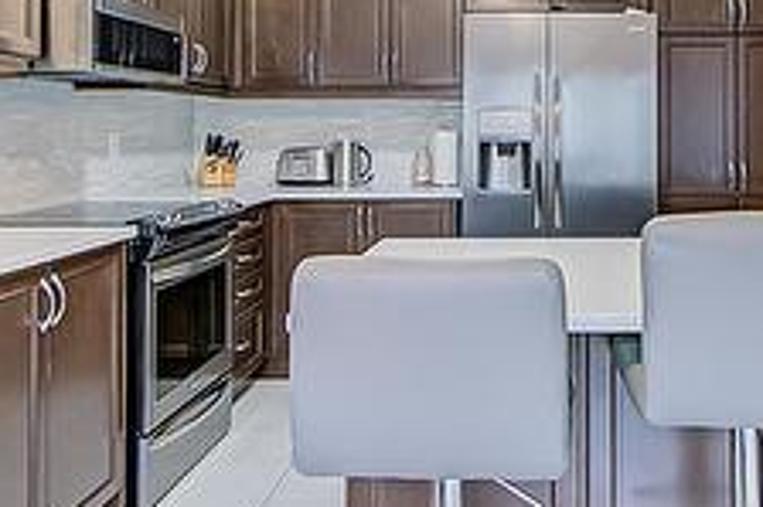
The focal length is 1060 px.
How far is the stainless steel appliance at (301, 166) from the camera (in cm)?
562.9
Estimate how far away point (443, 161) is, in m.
5.60
